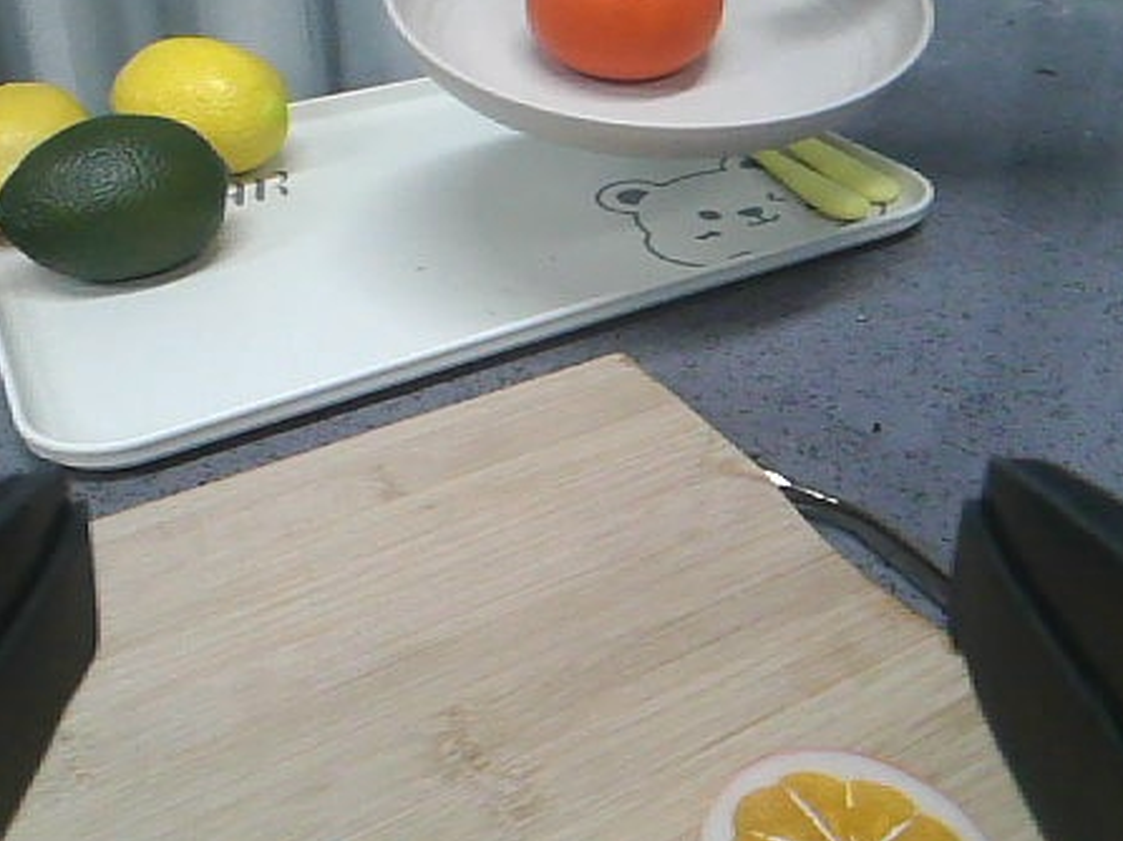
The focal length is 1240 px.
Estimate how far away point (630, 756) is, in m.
0.269
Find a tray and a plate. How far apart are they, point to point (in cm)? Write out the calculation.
Tray: at (421, 237), depth ≈ 51.2 cm
Plate: at (801, 59), depth ≈ 46.9 cm
Gap across the image ≈ 16.1 cm
Depth gap = 51.2 − 46.9 = 4.3 cm
Total distance = √(gap across the image² + depth gap²) = √(16.1² + 4.3²) = 16.7 cm
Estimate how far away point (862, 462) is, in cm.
38.1
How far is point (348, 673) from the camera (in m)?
0.290
